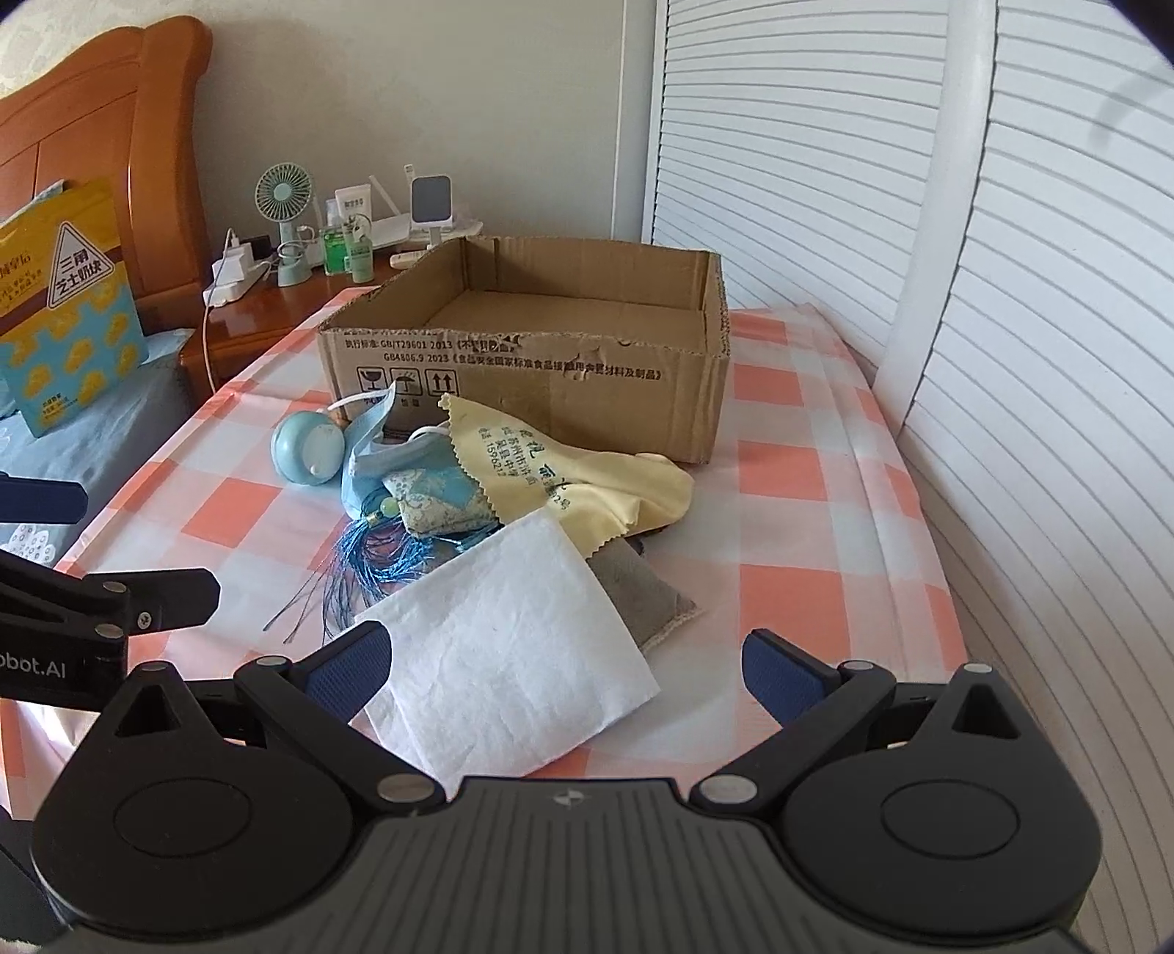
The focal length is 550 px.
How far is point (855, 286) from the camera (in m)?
0.48
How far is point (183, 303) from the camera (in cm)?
69.8
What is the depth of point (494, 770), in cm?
18.0
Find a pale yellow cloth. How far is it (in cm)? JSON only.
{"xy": [601, 498], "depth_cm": 25.5}
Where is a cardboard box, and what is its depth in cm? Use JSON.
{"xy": [596, 343], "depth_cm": 28.1}
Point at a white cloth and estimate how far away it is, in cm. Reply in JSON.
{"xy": [515, 657], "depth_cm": 21.0}
